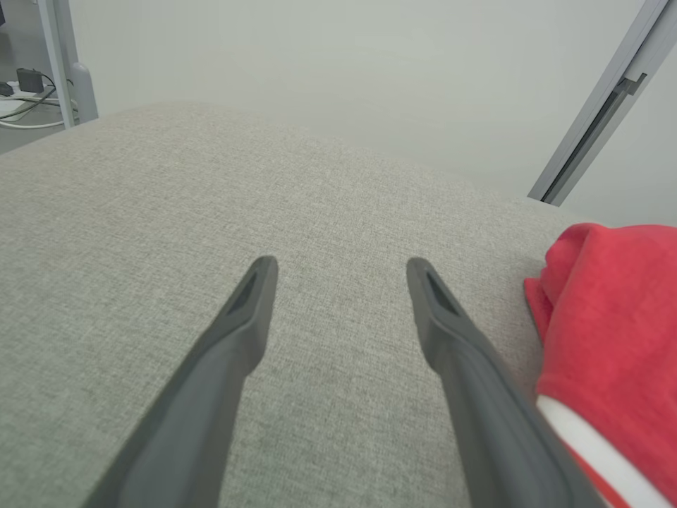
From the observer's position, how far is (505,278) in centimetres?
23.2

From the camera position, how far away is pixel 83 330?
155 millimetres

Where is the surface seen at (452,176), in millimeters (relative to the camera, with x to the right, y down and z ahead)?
(124, -84, 367)

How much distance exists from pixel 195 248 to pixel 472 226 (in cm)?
20.9

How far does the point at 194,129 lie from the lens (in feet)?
1.117

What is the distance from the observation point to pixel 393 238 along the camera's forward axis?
0.801 ft

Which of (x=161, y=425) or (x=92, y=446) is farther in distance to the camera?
(x=92, y=446)

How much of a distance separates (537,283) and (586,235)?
4.4 centimetres

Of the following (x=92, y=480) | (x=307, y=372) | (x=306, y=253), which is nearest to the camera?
(x=92, y=480)

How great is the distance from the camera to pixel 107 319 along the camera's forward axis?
0.529ft

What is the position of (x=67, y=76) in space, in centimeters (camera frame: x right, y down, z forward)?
(-69.0, -45.2, 86.9)

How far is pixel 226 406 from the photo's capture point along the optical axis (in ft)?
0.230

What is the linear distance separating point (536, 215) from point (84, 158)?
0.395m

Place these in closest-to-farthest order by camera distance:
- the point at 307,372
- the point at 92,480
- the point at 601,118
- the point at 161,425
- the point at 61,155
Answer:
the point at 161,425 → the point at 92,480 → the point at 307,372 → the point at 61,155 → the point at 601,118

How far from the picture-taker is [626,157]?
57.4 cm

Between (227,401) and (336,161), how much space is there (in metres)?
0.289

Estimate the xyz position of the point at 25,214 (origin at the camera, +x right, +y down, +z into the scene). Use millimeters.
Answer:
(-186, -24, 206)

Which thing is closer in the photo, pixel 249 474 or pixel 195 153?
pixel 249 474

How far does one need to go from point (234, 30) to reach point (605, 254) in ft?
2.256

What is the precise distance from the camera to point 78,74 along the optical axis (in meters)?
0.763

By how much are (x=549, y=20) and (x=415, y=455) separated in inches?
24.62

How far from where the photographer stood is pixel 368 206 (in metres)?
0.274

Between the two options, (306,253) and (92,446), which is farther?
(306,253)
